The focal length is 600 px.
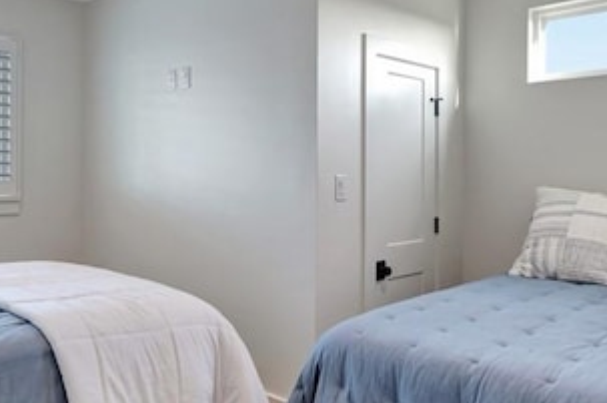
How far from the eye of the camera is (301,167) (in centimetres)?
286

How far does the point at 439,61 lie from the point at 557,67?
65 centimetres

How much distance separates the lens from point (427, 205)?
11.6ft

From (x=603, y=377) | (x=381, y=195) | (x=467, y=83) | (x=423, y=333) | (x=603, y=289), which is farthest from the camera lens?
(x=467, y=83)

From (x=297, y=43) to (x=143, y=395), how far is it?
5.70ft

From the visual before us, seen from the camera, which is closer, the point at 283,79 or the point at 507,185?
the point at 283,79

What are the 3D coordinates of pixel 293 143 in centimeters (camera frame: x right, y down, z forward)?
(-5, -28, 288)

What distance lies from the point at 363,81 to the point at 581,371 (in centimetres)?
183

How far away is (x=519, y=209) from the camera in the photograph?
3.63 meters

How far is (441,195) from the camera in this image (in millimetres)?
3658

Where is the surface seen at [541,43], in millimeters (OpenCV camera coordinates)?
(1376, -924, 3589)

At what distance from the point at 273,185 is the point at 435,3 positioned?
156 centimetres

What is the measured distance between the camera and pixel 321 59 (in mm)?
2809

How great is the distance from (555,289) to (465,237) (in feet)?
3.97

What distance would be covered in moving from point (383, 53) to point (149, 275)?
1.96 meters

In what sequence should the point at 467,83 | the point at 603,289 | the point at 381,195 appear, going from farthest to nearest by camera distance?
the point at 467,83 → the point at 381,195 → the point at 603,289

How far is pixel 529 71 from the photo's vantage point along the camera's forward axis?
3582 millimetres

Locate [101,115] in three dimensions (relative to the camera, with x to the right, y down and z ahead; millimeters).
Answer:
(-1431, -609, 4100)

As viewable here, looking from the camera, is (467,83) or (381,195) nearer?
(381,195)

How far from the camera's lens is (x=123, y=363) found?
1.94 meters

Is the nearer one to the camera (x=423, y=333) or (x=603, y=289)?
(x=423, y=333)

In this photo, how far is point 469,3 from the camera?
3.82 metres

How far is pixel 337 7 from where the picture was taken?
289 cm
